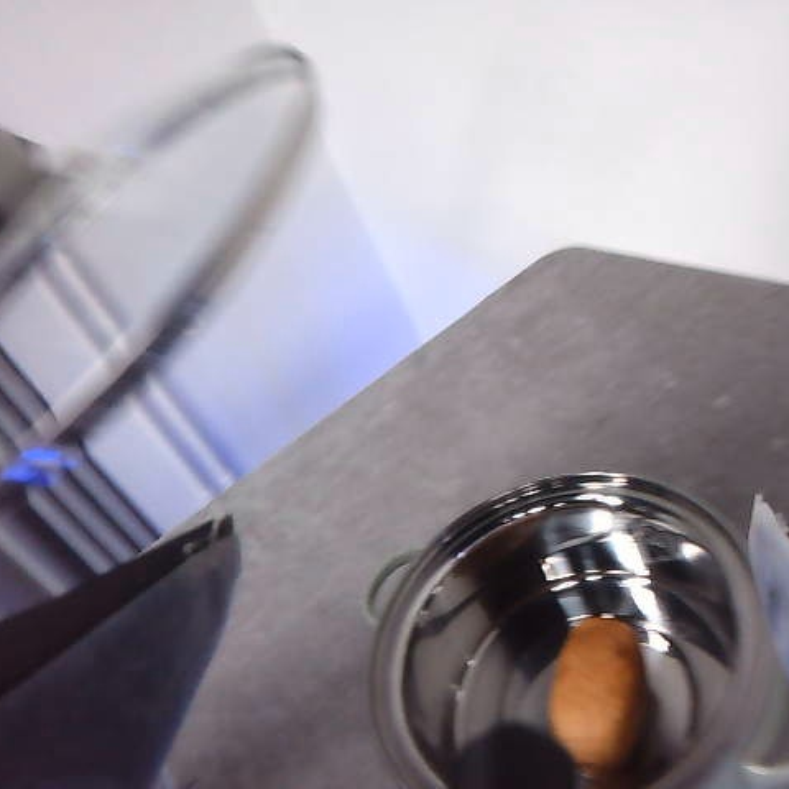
Prompt: Does the end effector have to travel left to line up with the potato?
Response: No.

Prompt: Measured only along the gripper's pointing direction, how far away from the fingertips is the potato (centimetres)?
Response: Around 21.5 centimetres.

Prompt: How much should the hand move up or down, in its own frame, to line up with the potato (centimetres)?
Response: Down 23.7 centimetres.

